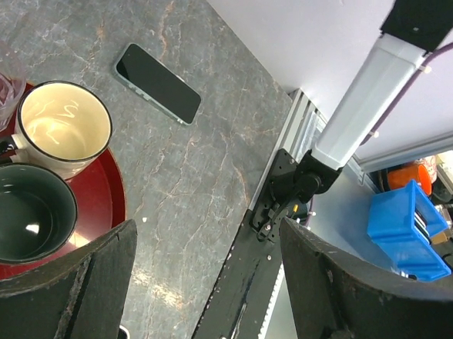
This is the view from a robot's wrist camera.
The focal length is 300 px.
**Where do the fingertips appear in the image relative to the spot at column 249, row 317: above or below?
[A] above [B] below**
A

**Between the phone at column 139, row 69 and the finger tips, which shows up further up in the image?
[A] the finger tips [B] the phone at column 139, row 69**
B

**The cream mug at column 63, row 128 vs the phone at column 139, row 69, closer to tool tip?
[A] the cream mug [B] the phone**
A

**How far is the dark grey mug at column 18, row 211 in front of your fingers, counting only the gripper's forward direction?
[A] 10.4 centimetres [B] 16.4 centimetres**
A

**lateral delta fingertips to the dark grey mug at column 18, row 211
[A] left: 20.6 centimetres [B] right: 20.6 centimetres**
A

